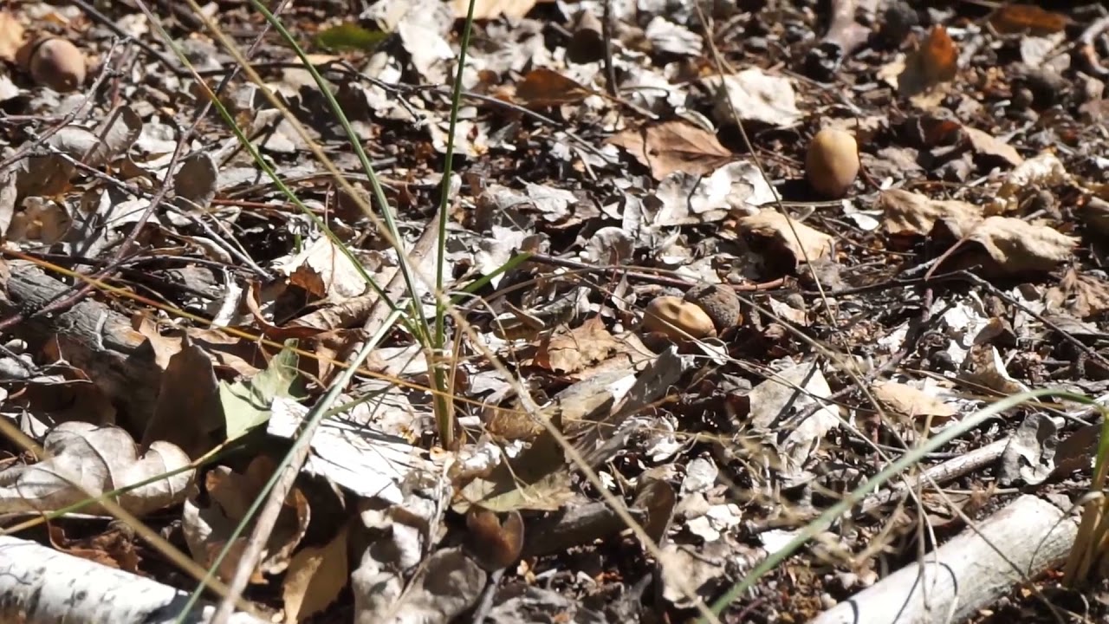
Checking the green leaf near (258,393) against the small twig near (644,276), the farther from the camera turns out to be the small twig.
Measured in 3D, the distance from the brown leaf near (1017,243) to the curled dead leaf near (674,149) is 0.122 m.
